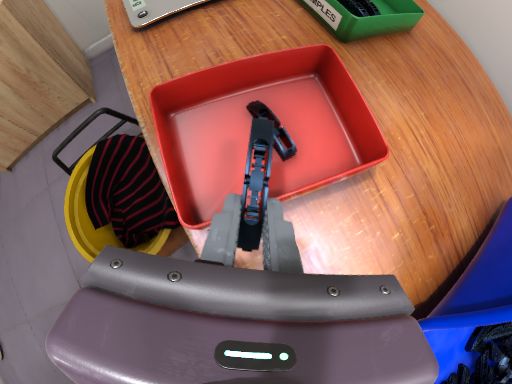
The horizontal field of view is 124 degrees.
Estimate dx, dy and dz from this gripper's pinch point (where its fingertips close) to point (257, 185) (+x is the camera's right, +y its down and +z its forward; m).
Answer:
(0.004, -0.016, -0.014)

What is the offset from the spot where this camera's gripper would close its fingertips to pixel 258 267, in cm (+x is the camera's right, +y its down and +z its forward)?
(0.5, 6.8, 7.8)

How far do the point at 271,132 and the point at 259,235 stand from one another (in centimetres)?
7.0

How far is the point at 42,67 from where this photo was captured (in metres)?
0.602

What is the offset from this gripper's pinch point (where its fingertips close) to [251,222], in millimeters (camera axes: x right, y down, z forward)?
(0, 9, -4)

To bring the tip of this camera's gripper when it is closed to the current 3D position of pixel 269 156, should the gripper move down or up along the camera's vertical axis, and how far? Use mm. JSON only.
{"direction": "up", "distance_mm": 34}

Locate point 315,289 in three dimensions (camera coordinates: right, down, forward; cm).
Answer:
(1.9, 3.1, 6.9)

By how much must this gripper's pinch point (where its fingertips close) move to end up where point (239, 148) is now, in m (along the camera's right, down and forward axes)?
(-0.016, -0.060, 0.096)

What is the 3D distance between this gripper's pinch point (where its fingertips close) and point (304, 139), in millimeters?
138

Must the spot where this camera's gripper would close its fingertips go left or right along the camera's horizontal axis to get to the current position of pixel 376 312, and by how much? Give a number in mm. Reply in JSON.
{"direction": "right", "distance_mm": 40}

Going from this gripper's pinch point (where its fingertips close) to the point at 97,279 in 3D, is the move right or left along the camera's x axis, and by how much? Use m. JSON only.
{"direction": "left", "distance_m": 0.046}

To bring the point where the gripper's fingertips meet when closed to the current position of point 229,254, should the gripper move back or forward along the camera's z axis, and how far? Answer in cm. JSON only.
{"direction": "back", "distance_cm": 6.3}

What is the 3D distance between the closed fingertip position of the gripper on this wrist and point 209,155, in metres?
0.117

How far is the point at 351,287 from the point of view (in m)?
0.071

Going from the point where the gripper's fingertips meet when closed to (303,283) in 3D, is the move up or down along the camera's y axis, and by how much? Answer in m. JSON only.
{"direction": "down", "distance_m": 0.018}

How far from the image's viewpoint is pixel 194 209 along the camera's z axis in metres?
0.245

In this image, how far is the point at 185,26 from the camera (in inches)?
11.61

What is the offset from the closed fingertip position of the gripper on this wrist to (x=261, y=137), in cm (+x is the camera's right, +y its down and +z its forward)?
(0.6, -4.8, -0.9)
